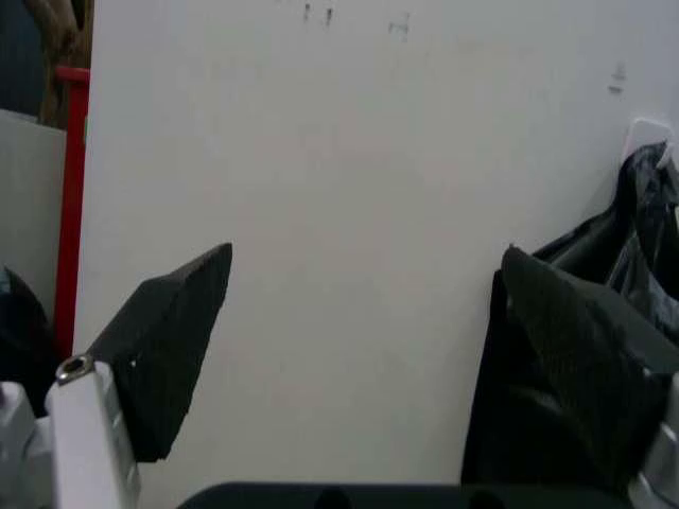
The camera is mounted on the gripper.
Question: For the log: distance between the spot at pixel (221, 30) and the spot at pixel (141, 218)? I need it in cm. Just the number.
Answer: 23.5

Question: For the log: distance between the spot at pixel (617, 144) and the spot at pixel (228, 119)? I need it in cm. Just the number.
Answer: 51.9

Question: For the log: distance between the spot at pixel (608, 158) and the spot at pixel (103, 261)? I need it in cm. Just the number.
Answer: 71.9

